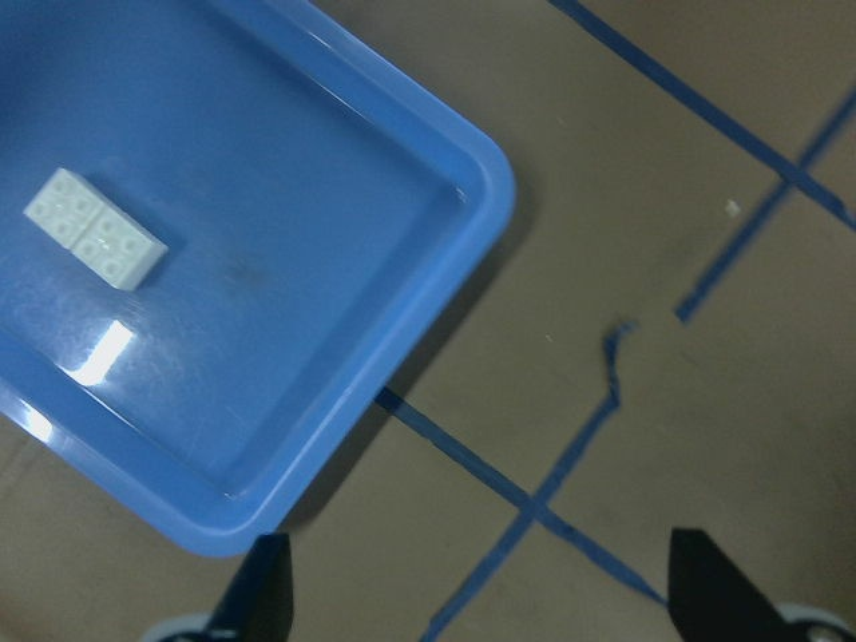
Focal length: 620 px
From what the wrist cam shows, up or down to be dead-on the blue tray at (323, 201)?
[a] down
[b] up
b
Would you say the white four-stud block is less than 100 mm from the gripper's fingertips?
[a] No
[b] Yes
a
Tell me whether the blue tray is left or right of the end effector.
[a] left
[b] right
a
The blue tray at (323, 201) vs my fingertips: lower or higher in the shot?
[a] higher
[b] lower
a
